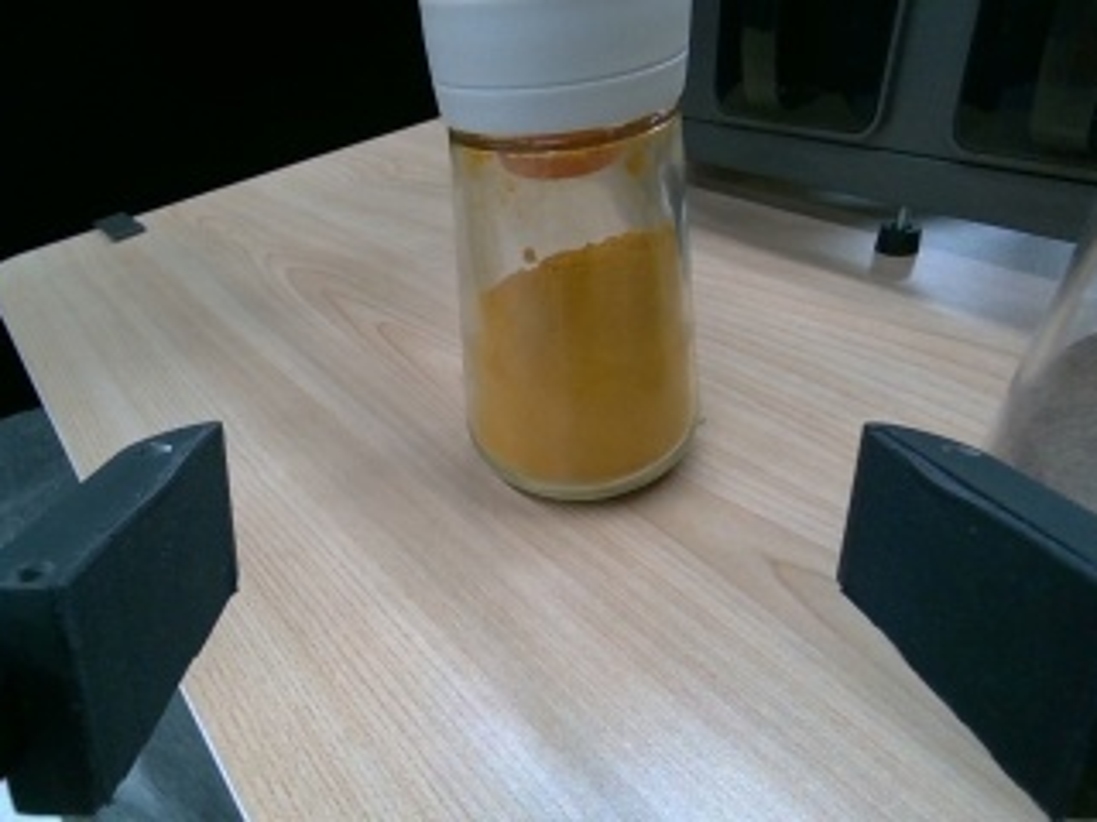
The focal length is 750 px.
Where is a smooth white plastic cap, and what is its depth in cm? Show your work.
Pixel: (550, 66)
Edge pixels: (430, 68), (683, 68)
Apparent span = 683 − 430 = 253 px
Actual span ≈ 5.2 cm
Distance = focal length × actual span ÷ apparent span = 750 × 5.2 ÷ 253 = 15.4 cm
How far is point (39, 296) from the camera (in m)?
0.387
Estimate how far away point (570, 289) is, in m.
0.171
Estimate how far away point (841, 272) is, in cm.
28.6
